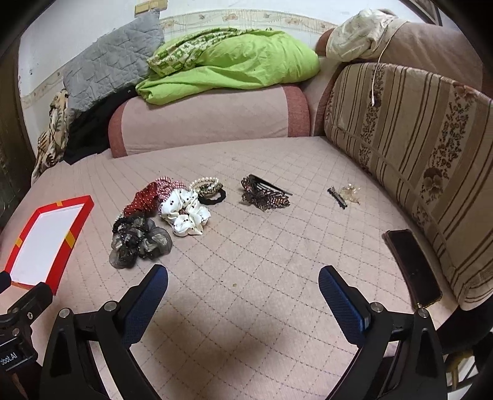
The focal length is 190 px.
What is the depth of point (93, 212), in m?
0.343
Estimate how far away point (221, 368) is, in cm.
15.2
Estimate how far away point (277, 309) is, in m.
0.203
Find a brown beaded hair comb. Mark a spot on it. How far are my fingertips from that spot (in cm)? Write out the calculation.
Where the fingertips would meet: pixel (245, 264), depth ~ 12.9 cm
Brown beaded hair comb: pixel (265, 195), depth ~ 32.8 cm
Forward = object depth - fingertip depth = 32.8 - 12.9 = 19.9 cm
Right of the fingertips ~ 3.7 cm
Down from the fingertips ~ -6.5 cm
Straight-line distance = sqrt(forward**2 + right**2 + down**2) = sqrt(19.9**2 + 3.7**2 + (-6.5)**2) = 21.3 cm
